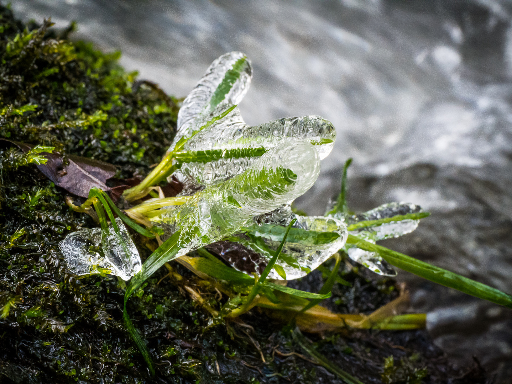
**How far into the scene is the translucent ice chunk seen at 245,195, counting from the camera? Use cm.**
It's roughly 13.1 cm from the lens.

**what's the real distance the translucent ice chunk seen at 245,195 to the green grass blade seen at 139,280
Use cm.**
Looks like 4.8 cm.

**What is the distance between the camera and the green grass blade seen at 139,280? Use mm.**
That's 152 mm.

